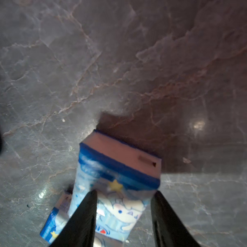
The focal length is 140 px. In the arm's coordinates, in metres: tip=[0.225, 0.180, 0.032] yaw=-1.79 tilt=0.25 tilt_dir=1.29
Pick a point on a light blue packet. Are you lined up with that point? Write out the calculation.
Light blue packet: pixel (115, 170)
Where the gripper would land: (122, 200)
Gap right in the picture ~ -0.004 m
Gap up in the picture ~ 0.026 m
Picture right, in the arm's axes = (cos(yaw), sin(yaw)) = (cos(-1.79), sin(-1.79)) = (-0.217, -0.976)
Picture up, in the arm's axes = (-sin(yaw), cos(yaw)) = (0.976, -0.217)
Move = gap right * picture right + gap up * picture up = -0.004 * (-0.217, -0.976) + 0.026 * (0.976, -0.217) = (0.026, -0.002) m
Target = tip + move = (0.225, 0.180) + (0.026, -0.002) = (0.251, 0.178) m
Length of the move = sqrt(0.026**2 + (-0.002)**2) = 0.026 m
Lined up (within 0.02 m)? 0.026 >= 0.02, so no
